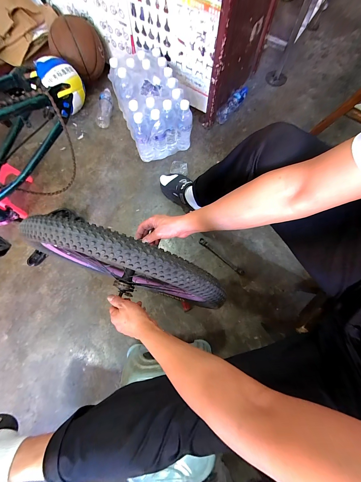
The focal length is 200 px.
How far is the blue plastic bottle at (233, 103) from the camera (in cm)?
100.0
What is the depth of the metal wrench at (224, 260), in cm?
79.7
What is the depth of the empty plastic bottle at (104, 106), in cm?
98.9
